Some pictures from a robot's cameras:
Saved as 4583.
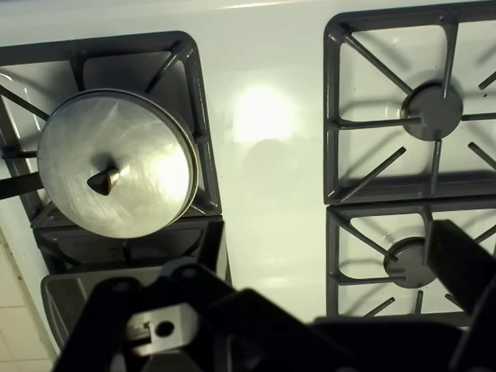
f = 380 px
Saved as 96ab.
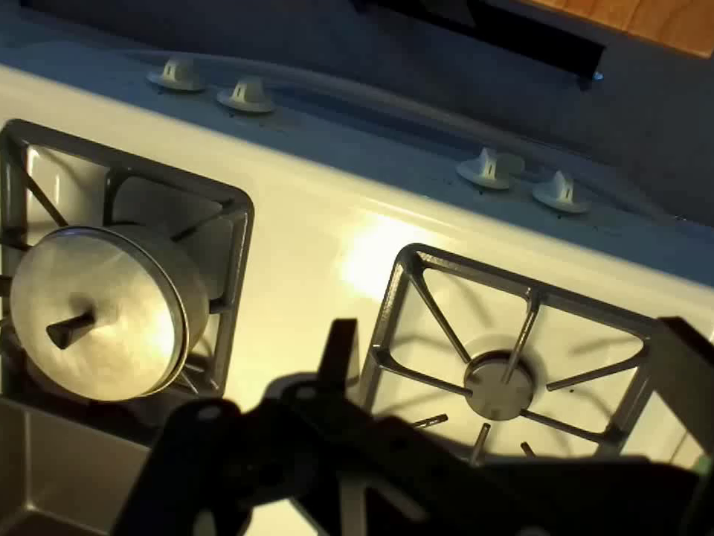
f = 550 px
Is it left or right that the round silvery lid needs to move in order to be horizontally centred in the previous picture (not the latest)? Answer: right
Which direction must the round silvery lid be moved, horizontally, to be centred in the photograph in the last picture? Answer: right
